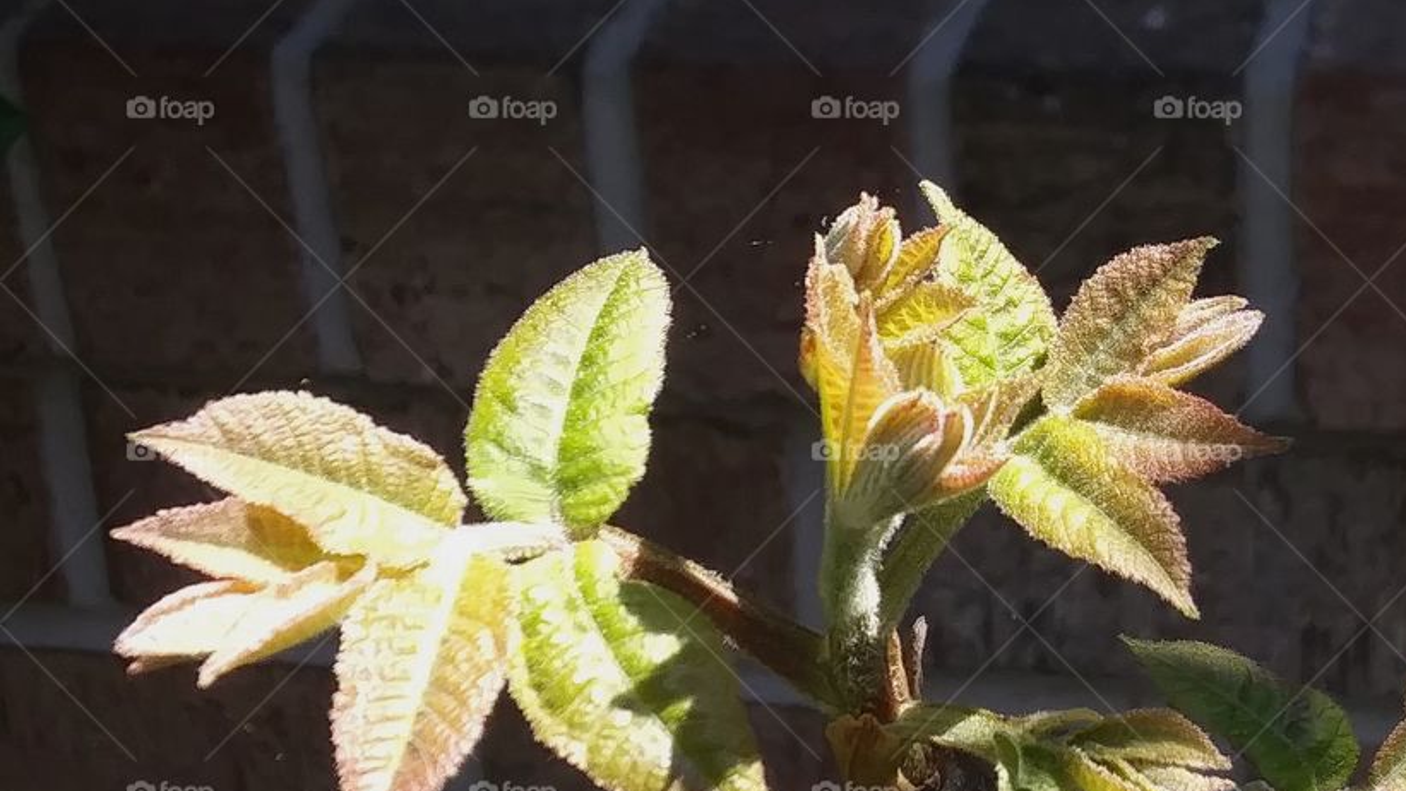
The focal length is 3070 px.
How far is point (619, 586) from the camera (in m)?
0.586
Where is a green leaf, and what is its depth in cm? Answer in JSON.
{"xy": [636, 695], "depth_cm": 57.3}
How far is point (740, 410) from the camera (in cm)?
79.4
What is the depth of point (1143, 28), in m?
0.739
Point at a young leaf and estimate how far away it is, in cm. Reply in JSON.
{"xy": [321, 473], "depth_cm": 58.6}
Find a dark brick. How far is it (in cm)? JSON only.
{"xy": [1331, 574], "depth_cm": 78.6}
